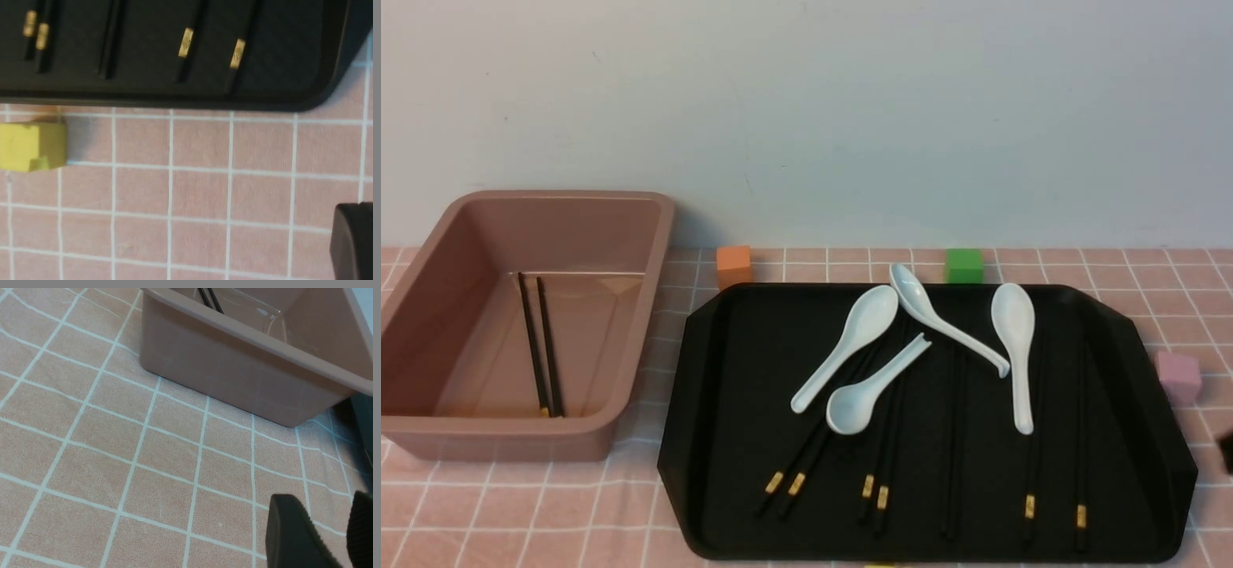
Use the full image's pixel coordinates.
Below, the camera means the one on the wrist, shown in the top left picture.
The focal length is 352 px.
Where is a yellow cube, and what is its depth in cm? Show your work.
Pixel: (31, 146)
Endpoints: (32, 121), (32, 171)
Size in the image = 171 - 121 = 50 px
True size ≈ 4.0 cm
Depth = focal length * true size / size in the image = 352 * 4.0 / 50 = 28.2 cm
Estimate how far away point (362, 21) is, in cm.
23.6
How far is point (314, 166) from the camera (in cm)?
28.0
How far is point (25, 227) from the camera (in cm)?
32.8
